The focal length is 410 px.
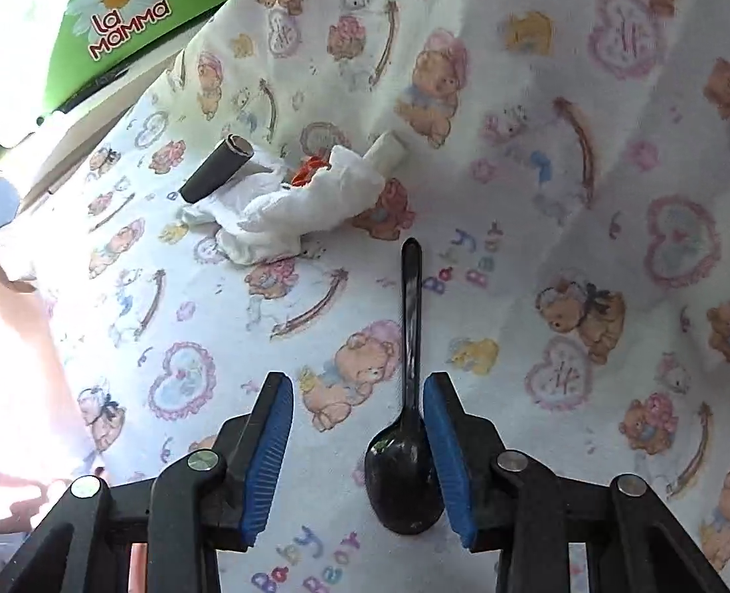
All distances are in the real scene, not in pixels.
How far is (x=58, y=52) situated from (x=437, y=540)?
19.55 inches

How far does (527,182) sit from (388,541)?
0.138 metres

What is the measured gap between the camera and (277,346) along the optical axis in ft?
0.535

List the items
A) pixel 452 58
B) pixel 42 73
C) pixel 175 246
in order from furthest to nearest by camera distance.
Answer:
1. pixel 42 73
2. pixel 175 246
3. pixel 452 58

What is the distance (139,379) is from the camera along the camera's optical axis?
0.536 feet

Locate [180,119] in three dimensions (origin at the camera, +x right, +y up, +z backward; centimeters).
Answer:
(-13.6, 12.9, -25.8)

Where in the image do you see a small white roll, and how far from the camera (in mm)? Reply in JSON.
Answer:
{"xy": [386, 149], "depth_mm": 169}

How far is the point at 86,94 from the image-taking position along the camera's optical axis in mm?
325

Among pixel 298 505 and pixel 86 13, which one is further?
pixel 86 13

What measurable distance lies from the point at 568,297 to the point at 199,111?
0.839 feet

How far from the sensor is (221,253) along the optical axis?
0.195 meters

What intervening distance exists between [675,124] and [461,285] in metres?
0.105

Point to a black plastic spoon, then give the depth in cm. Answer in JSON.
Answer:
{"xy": [406, 408], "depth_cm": 14.0}

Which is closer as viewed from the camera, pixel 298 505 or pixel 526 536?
pixel 526 536

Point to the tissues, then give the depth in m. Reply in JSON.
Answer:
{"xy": [293, 209], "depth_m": 0.166}

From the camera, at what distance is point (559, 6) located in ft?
0.315

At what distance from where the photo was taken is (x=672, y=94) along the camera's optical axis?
0.292 feet

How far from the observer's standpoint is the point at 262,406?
9.8cm

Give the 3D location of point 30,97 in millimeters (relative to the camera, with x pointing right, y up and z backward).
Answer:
(-353, 204, -282)

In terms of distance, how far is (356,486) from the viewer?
0.129 m

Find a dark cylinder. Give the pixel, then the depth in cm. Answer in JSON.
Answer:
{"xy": [218, 169], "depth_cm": 19.2}
